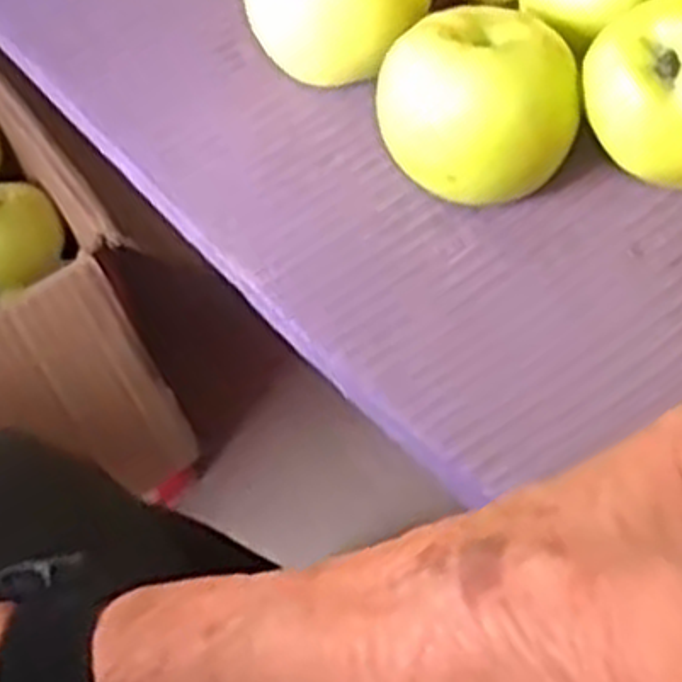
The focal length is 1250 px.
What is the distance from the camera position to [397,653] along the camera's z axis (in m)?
0.217

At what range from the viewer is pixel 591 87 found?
1.287 ft

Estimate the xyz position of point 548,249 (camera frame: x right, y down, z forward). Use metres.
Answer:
(0.069, -0.031, 0.411)

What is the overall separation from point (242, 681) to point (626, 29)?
247 mm

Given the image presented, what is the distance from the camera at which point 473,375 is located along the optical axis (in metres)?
0.386

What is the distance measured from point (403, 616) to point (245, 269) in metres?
0.217

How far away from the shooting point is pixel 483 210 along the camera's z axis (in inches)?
16.57

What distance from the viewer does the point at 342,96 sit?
1.521 ft

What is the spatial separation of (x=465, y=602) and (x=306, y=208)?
23.8 cm

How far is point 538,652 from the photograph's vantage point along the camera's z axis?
8.08 inches

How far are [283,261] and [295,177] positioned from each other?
0.037 meters

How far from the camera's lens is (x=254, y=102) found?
1.517 ft

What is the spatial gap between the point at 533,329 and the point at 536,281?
1.9cm

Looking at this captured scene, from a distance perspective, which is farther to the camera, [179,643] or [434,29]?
[434,29]

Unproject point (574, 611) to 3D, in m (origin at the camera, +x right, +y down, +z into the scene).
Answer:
(0.038, 0.044, 0.205)

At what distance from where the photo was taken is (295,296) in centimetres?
41.1

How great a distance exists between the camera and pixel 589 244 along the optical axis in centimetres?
41.1

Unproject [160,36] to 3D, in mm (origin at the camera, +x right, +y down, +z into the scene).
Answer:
(-70, -118, 483)

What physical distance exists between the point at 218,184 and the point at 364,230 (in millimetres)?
57
